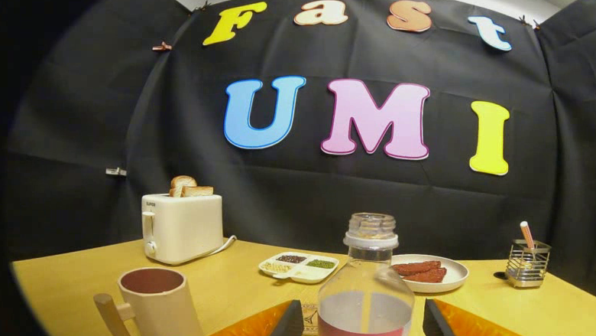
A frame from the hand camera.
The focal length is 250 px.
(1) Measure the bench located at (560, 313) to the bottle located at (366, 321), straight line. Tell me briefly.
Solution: The distance is about 40.3 cm.
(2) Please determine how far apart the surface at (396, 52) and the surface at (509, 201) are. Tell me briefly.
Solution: Roughly 74.0 cm in a straight line.
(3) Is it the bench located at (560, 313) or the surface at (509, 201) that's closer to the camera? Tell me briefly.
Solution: The nearer one is the bench located at (560, 313).
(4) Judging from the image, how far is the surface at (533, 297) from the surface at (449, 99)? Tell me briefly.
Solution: Roughly 73.5 cm in a straight line.
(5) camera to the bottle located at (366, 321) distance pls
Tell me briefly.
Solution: I'd estimate 11.2 cm.
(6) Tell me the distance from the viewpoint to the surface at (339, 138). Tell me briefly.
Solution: Close to 79.0 cm.
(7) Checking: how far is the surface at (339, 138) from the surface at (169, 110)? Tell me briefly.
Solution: Just about 81.9 cm.
